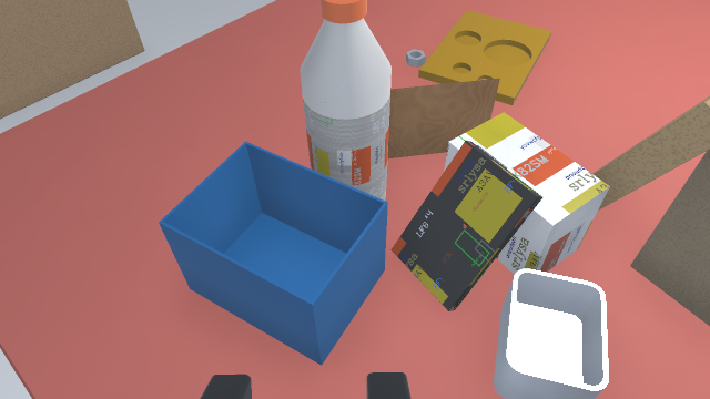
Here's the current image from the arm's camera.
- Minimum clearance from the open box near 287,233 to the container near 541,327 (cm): 9
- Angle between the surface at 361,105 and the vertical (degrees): 0
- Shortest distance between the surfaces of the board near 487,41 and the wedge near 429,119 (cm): 5
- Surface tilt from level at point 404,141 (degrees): 90
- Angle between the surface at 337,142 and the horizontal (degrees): 90
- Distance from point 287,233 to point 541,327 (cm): 21
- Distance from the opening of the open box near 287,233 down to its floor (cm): 8
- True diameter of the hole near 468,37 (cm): 3
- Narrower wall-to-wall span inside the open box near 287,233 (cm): 9
